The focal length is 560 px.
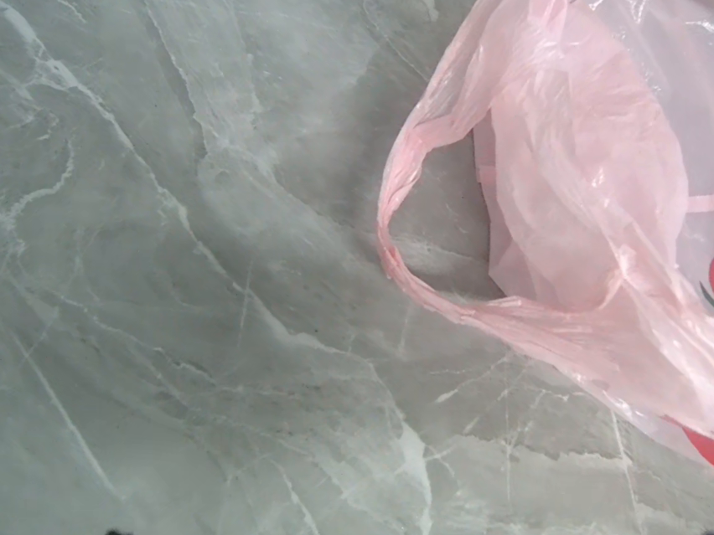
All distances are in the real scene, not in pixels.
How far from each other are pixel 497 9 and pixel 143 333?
17.9 centimetres

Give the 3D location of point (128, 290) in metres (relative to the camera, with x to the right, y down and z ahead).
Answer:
(-0.087, 0.008, 0.231)

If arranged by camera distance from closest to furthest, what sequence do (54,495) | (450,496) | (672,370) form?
(672,370)
(54,495)
(450,496)

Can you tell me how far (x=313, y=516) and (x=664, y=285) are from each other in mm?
144

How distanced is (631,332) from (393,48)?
200 millimetres

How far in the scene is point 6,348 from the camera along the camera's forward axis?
0.215 m

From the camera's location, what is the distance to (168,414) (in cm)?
21.7

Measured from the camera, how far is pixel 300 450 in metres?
0.221

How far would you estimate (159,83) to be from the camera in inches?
10.47

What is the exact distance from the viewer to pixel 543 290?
0.681 feet

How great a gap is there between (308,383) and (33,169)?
0.448 ft

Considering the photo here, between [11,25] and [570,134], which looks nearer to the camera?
[570,134]

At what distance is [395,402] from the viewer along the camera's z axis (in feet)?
0.770

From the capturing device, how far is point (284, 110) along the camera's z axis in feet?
0.900

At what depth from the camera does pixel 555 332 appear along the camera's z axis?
0.203 metres

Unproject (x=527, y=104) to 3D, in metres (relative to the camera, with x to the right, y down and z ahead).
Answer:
(0.060, -0.054, 0.190)

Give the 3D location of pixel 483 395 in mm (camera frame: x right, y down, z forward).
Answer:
(57, 52, 243)

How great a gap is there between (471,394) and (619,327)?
8.3cm

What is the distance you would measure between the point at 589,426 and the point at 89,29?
0.284 metres

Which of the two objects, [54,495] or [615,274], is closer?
[615,274]

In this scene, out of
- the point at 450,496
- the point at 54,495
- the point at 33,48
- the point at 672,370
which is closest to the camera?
the point at 672,370

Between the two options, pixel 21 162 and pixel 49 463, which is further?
pixel 21 162

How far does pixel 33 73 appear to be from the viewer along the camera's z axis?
255 mm
